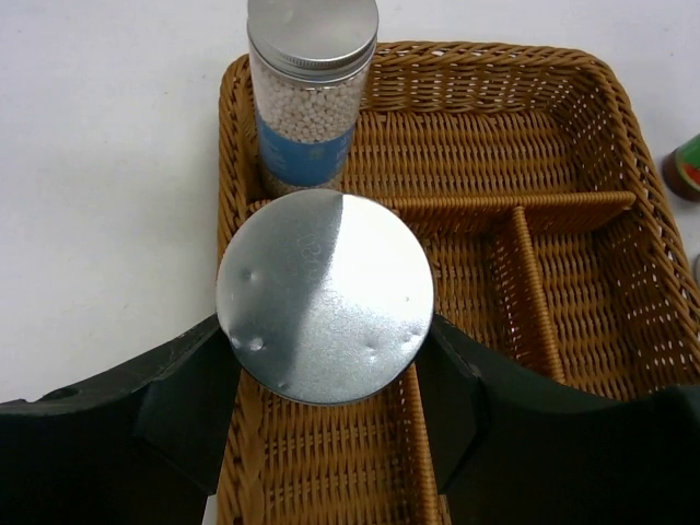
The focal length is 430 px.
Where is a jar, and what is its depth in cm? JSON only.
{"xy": [312, 46], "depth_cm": 17.8}
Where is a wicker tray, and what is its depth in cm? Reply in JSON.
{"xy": [506, 150], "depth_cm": 35.0}
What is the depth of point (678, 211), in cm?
35.8
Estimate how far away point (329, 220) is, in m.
0.114
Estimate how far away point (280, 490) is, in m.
0.256
